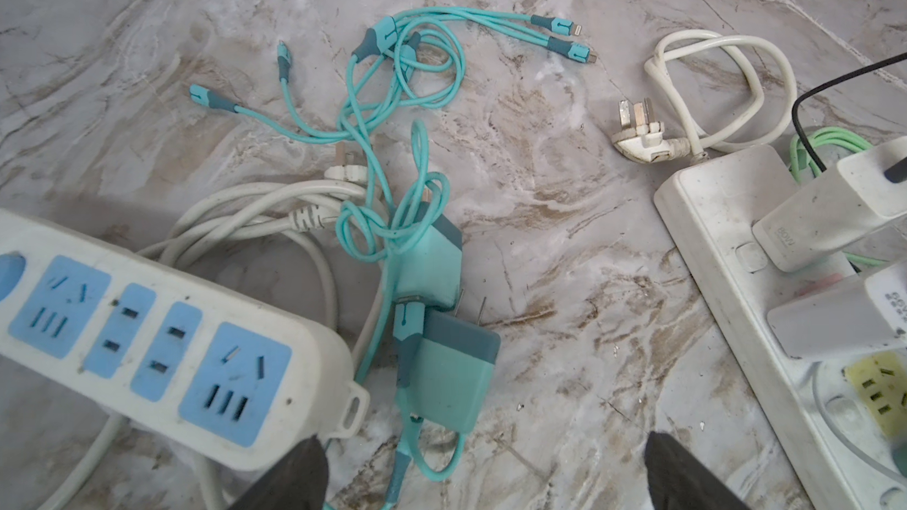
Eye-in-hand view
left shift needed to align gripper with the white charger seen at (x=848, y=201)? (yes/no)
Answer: No
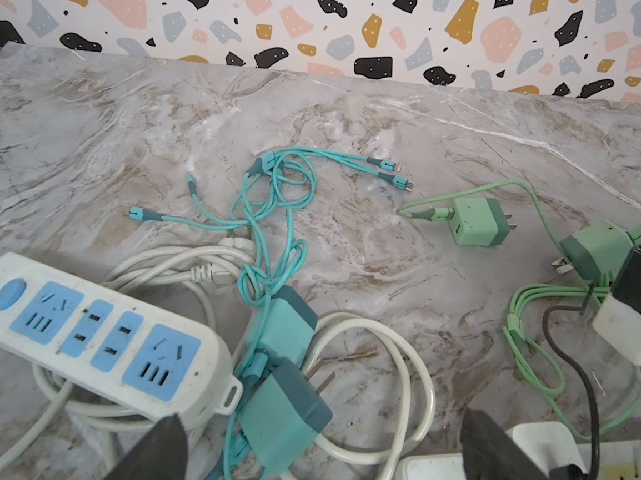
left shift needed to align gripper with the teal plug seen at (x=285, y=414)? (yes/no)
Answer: Yes
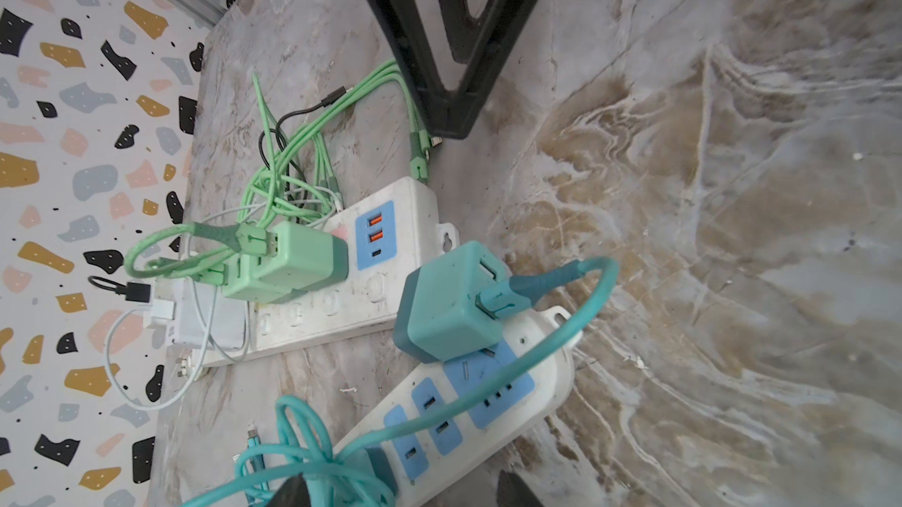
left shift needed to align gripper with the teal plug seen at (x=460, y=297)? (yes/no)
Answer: No
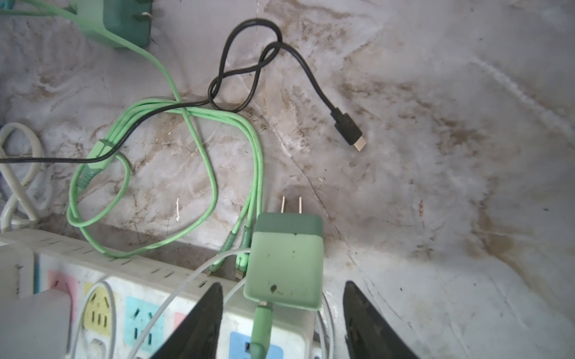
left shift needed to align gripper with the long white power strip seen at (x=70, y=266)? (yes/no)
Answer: Yes
